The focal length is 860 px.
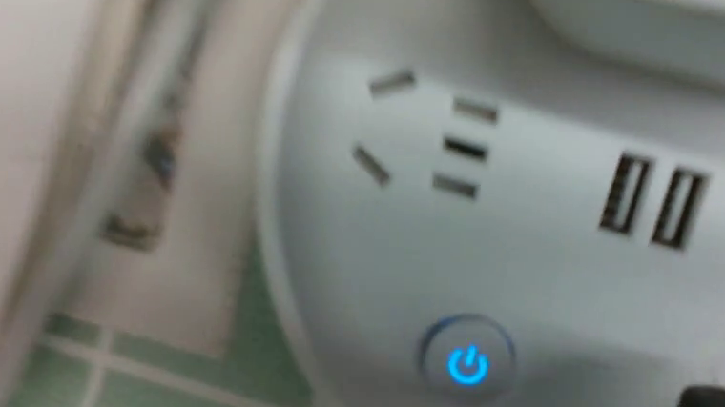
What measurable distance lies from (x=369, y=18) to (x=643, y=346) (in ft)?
0.232

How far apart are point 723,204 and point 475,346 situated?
47 mm

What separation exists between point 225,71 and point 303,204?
0.127ft

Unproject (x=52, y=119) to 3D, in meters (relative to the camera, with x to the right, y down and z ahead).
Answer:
(-0.050, -0.014, 0.146)

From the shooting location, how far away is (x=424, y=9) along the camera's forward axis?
0.460 feet

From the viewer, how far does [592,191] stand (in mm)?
139

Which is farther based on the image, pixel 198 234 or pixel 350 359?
pixel 198 234

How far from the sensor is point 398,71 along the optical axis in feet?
0.466

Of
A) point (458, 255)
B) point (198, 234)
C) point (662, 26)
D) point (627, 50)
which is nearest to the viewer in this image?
point (662, 26)

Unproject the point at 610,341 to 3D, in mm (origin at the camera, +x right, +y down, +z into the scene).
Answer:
(41, 23, 142)

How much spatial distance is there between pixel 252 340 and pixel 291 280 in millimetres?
35

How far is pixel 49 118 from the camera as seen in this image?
14.6cm

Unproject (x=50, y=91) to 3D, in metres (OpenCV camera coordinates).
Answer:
(-0.050, -0.018, 0.145)

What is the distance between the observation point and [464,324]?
14.4cm

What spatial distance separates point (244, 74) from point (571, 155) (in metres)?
0.068

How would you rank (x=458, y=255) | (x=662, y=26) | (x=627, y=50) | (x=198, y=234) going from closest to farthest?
(x=662, y=26)
(x=627, y=50)
(x=458, y=255)
(x=198, y=234)

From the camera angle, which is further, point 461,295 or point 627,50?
point 461,295

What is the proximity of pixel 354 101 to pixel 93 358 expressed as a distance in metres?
0.087

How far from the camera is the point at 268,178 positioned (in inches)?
5.94

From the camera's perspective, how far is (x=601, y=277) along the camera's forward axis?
0.141 meters

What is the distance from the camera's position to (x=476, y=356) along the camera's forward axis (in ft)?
0.472

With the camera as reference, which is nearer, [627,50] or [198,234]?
[627,50]

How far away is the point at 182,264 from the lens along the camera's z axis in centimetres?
17.9
